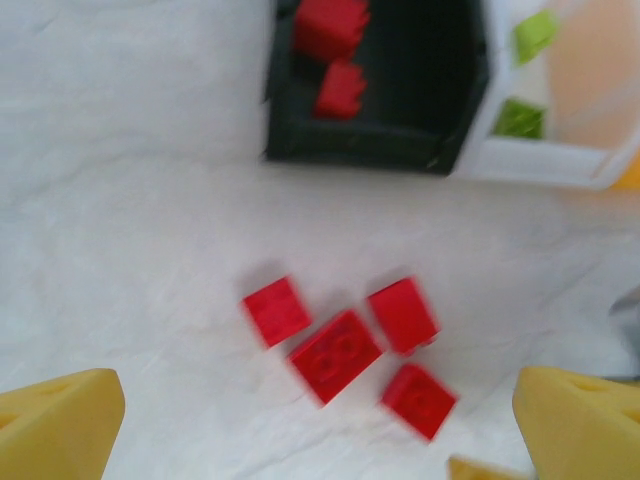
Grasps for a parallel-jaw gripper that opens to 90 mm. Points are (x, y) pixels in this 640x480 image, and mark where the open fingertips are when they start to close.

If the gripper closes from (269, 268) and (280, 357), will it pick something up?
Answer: No

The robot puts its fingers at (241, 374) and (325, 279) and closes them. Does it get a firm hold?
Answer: Yes

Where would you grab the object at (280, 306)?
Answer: [[234, 335], [312, 290]]

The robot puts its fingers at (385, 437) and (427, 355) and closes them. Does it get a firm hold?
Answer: Yes

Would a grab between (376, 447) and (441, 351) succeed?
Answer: Yes

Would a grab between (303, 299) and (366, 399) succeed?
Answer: Yes

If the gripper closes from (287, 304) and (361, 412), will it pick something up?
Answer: Yes

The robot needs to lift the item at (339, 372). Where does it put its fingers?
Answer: [[307, 428], [343, 284]]

